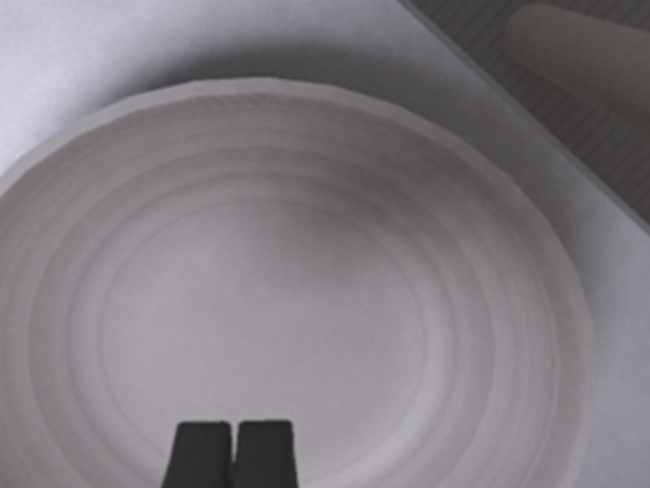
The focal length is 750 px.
To bring the tool in line with the spot at pixel x=586, y=344, nudge it right.
Depth aside, aligning with the spot at pixel x=397, y=128 needs a move of 1.3 inches right and 2.2 inches up.
The Euclidean distance from the gripper fingertips to the bowl at x=260, y=313 is 2.3 inches.
The axial distance from the jaws to the spot at pixel x=397, y=128 is 1.3 inches.
Measured along the approach axis, the fingertips are short of the spot at pixel x=586, y=344 by 1.2 inches.
